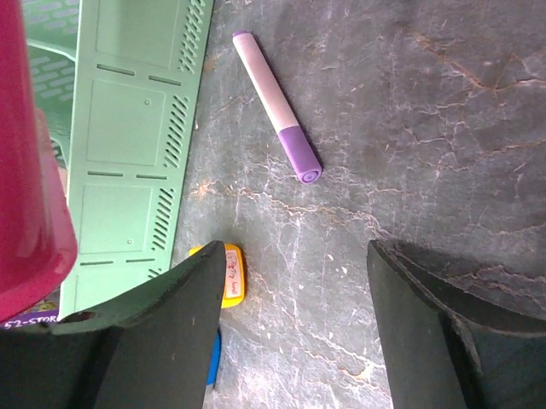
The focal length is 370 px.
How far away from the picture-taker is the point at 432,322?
0.075 meters

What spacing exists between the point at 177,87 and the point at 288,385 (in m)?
0.235

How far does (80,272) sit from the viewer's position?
1.048 ft

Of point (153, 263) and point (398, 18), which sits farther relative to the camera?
point (153, 263)

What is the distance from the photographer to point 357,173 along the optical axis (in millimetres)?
161

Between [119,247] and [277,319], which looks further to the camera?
[119,247]

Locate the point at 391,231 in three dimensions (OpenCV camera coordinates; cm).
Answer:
(4.8, 1.1, 14.5)

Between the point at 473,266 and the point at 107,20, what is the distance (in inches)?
10.83

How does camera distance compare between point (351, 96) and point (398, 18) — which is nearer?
point (398, 18)

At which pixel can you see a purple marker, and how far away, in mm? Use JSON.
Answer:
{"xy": [276, 106], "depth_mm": 199}

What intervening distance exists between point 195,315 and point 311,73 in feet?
0.445

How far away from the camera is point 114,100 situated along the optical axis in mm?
284

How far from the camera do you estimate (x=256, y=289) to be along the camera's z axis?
230 mm

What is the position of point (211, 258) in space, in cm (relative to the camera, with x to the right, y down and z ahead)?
(-2.0, 1.8, 12.4)

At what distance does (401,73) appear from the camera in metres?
0.142

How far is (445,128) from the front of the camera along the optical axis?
125 millimetres

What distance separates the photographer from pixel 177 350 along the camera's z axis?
0.297ft

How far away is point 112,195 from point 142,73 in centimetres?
10.0
